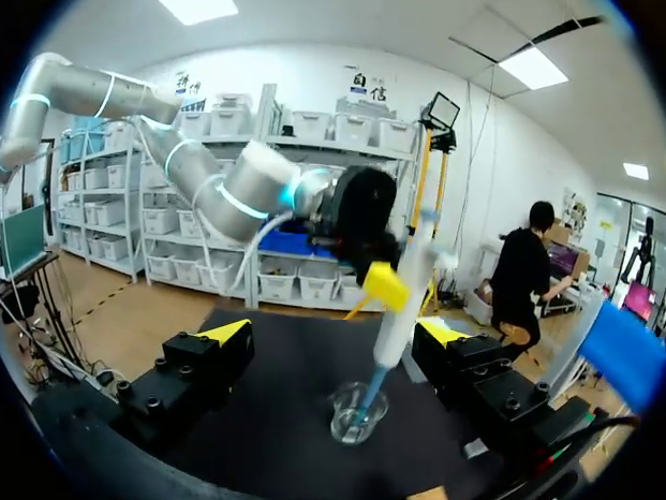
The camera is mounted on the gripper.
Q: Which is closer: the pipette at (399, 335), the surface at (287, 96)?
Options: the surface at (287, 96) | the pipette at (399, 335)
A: the pipette at (399, 335)
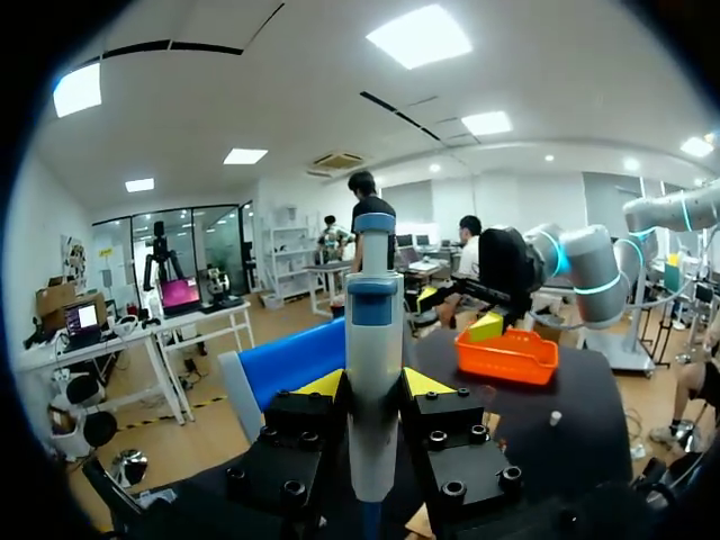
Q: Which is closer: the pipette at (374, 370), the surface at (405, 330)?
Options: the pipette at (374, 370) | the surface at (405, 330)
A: the pipette at (374, 370)
